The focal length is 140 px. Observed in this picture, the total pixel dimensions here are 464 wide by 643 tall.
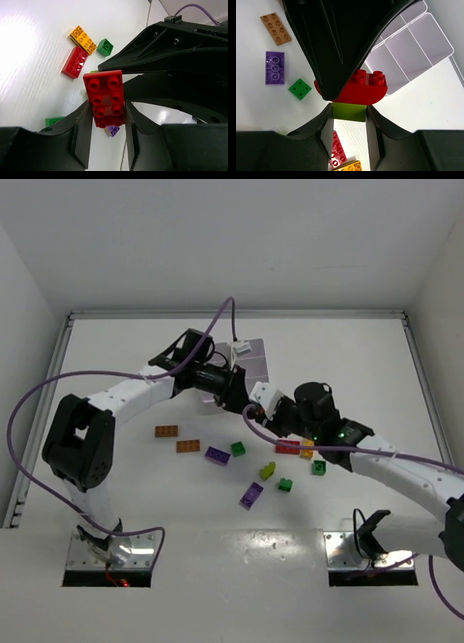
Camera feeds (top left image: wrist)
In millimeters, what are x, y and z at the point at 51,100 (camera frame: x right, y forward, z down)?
(-124, 268, 29)

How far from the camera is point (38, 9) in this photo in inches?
10.55

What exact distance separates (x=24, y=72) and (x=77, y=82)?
4.06 inches

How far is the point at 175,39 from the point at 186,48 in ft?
0.043

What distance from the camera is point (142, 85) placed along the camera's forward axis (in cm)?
16.7

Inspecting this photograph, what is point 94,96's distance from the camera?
12.5cm

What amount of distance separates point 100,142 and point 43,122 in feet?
0.483

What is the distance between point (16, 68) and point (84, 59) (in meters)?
0.127

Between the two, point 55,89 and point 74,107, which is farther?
point 74,107

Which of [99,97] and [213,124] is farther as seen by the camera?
[99,97]

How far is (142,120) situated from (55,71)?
0.241 m

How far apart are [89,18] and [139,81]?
0.259 m

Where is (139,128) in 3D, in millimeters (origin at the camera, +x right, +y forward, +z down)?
(13, 73, 22)

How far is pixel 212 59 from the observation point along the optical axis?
0.323 ft

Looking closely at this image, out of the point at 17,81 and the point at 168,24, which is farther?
the point at 17,81

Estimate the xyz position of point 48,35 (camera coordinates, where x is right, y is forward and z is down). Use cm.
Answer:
(-13.3, 27.7, -10.0)

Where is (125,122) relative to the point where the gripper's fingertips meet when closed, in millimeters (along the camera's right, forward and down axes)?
(16, -17, 16)

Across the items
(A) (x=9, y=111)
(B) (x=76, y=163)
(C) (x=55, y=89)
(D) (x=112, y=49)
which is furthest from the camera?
(D) (x=112, y=49)

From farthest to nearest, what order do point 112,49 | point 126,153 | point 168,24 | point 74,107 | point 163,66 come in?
1. point 126,153
2. point 112,49
3. point 74,107
4. point 168,24
5. point 163,66

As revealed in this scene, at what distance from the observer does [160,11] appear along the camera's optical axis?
616mm

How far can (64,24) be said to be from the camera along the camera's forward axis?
30.2cm

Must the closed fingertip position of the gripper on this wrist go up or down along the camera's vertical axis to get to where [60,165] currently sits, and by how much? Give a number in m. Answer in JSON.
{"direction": "down", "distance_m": 0.017}

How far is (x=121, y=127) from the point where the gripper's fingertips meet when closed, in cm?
26.1

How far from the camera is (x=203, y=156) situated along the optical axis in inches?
1.17

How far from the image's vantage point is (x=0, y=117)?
0.214 metres

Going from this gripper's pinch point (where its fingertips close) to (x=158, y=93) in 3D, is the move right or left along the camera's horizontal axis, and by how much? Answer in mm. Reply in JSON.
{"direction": "right", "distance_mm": 54}

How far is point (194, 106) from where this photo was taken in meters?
0.134
